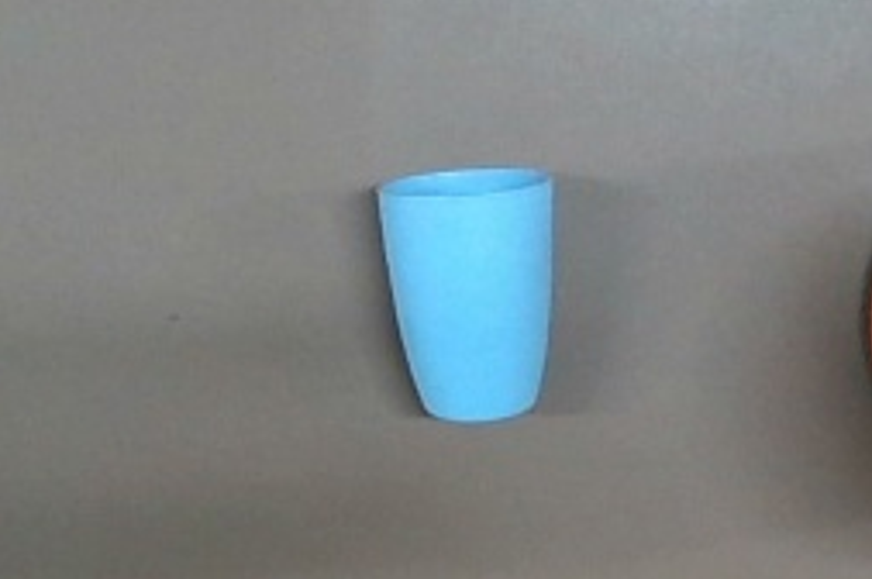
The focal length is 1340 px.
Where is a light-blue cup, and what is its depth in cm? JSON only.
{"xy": [467, 239], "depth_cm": 57.4}
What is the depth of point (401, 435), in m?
0.658
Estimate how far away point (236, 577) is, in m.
0.669
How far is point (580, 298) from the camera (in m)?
0.647
